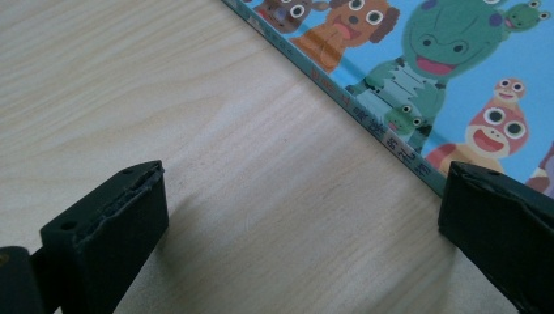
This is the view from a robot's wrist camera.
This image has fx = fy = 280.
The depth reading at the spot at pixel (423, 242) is ten centimetres.
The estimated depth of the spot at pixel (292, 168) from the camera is eleven centimetres.
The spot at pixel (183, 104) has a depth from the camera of twelve centimetres.
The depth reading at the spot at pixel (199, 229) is ten centimetres.
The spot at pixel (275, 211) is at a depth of ten centimetres.
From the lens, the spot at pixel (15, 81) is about thirteen centimetres away.
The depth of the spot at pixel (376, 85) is ten centimetres.
